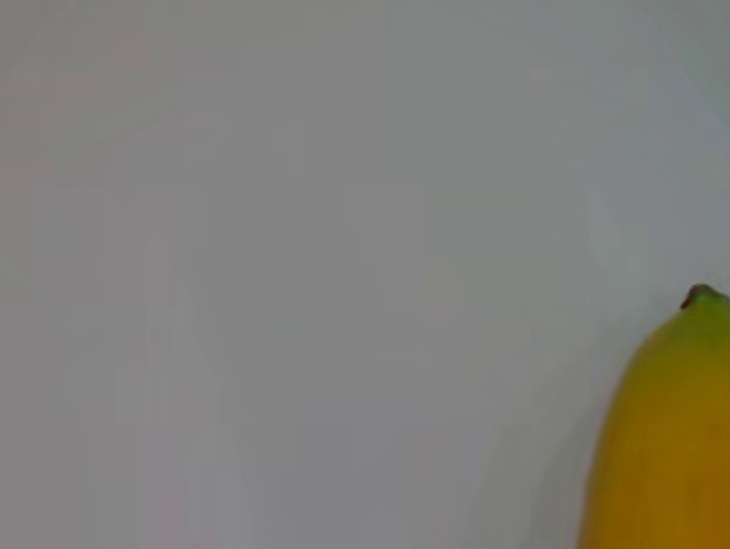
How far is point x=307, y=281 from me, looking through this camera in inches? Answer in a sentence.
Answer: That's 11.6 inches.
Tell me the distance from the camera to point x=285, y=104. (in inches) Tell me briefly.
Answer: 13.5 inches.
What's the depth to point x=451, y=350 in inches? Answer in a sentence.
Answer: It's roughly 10.7 inches from the lens.
